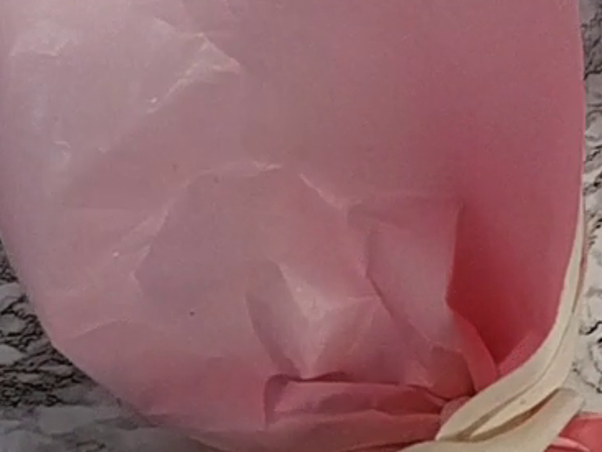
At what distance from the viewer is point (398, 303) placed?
15.5 cm

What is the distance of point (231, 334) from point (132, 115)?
0.066 m

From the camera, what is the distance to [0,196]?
13.7 cm

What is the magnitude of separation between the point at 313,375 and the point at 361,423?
0.019 m

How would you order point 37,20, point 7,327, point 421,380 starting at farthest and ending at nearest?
point 7,327
point 421,380
point 37,20

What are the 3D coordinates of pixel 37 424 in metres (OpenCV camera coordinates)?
(-0.097, 0.072, 0.179)

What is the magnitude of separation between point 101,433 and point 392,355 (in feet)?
0.352

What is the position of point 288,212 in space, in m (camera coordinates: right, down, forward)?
(-0.003, -0.004, 0.155)

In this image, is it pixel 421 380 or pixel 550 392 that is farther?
pixel 421 380

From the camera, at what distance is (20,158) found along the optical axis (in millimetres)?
133

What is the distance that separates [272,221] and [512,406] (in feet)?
0.265

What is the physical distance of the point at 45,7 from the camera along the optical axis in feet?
0.404

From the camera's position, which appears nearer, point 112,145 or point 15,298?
point 112,145

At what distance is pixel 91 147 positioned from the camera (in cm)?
13.7

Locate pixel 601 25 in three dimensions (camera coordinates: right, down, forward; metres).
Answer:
(0.182, -0.124, 0.291)

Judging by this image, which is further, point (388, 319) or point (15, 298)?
point (15, 298)

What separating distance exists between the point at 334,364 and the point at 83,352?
0.072 metres

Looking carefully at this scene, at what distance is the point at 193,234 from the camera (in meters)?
0.153

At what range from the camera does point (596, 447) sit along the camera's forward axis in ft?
0.408

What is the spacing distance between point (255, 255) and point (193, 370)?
37 millimetres

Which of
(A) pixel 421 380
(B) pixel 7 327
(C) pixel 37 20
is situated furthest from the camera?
(B) pixel 7 327

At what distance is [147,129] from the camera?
142 mm

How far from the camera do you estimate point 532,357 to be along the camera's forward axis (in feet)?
0.403
